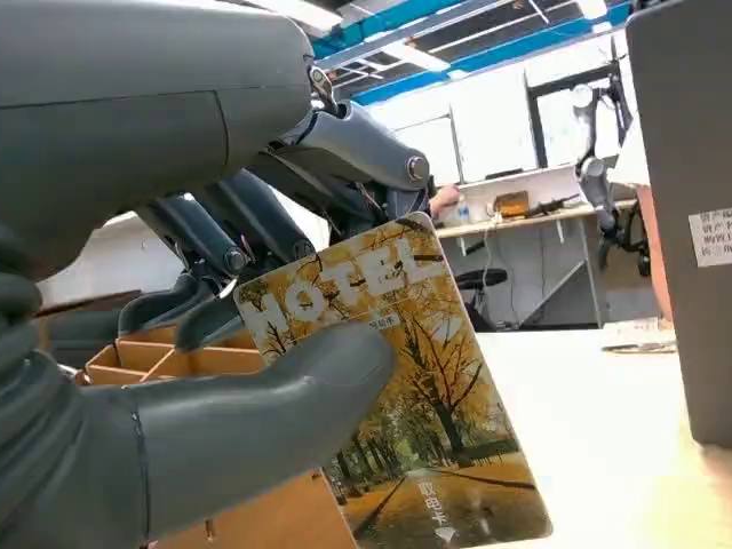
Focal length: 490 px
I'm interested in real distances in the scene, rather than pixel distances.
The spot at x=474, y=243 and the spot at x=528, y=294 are 41 centimetres apart.
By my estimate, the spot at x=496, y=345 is 64 centimetres from the camera.
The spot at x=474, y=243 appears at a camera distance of 272 centimetres.
